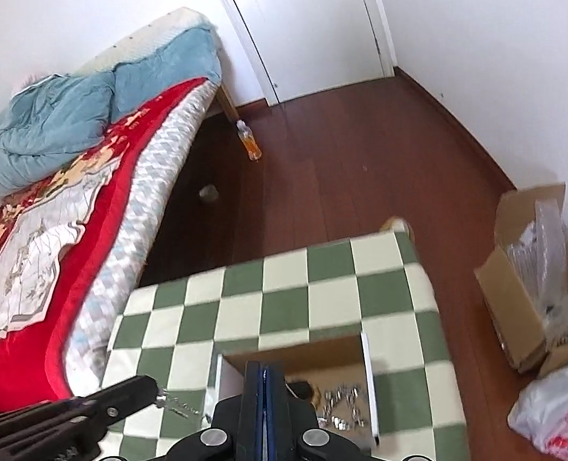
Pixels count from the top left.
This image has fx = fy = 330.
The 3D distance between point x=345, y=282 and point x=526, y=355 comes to 0.51 m.
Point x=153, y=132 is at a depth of 1.25 m.
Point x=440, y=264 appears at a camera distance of 0.99 m.
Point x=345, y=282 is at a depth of 0.50 m.
